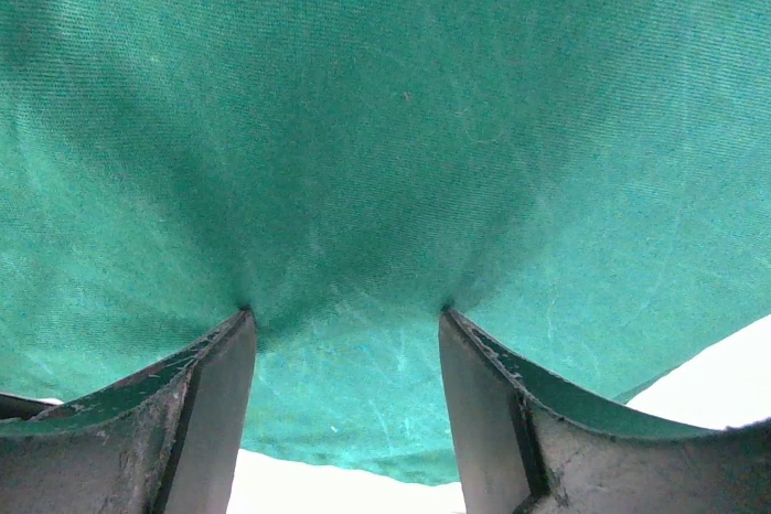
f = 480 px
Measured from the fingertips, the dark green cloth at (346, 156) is two inches away.
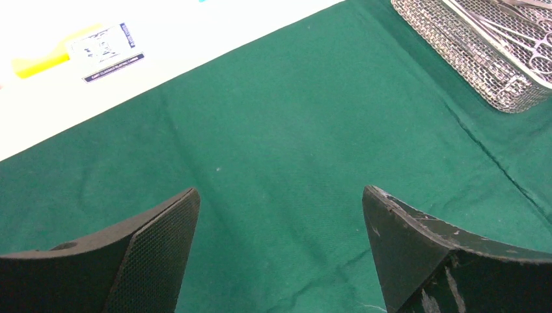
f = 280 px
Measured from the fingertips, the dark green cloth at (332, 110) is nine inches away.
